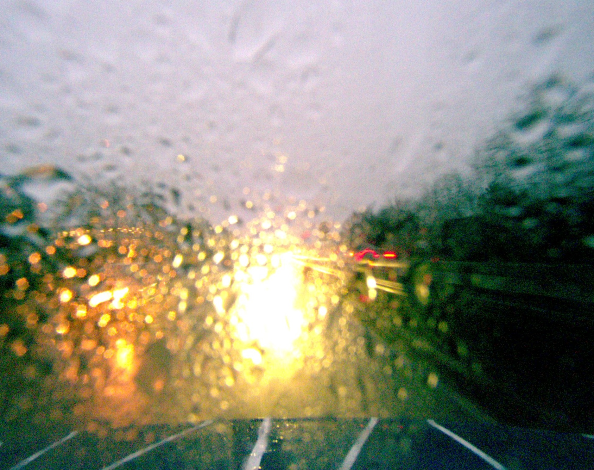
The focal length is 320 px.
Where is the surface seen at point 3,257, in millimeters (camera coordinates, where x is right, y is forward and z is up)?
(-14233, 14144, -1047)

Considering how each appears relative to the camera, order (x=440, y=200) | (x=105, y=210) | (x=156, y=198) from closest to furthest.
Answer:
(x=105, y=210) < (x=156, y=198) < (x=440, y=200)

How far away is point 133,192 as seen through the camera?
39.9 metres

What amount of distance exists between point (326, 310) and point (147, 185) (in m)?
40.0

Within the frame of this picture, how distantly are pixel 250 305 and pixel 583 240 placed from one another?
2377 cm

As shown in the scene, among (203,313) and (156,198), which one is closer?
(203,313)

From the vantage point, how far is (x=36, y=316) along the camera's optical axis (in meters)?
8.92

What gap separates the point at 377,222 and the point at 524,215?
109 feet

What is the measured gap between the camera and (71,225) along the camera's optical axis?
35.0m

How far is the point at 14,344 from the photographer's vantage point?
5.91 m

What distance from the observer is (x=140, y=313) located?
832cm

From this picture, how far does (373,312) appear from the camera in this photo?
841cm

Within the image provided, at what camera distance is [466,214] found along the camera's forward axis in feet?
126

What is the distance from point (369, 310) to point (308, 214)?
1207 centimetres

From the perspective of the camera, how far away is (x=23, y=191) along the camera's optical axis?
14412mm

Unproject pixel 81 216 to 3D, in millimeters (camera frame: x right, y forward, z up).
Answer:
(-23105, 32322, 1962)

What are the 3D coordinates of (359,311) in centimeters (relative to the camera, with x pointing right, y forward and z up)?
(160, 854, -204)

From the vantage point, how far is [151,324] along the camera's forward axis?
7.77 meters

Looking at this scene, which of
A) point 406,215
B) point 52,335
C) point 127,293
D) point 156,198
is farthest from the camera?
point 406,215

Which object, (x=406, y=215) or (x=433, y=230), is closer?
(x=433, y=230)

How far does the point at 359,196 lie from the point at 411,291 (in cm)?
1255

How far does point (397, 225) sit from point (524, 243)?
27039 mm

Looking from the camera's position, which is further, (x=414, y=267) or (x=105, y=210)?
(x=105, y=210)
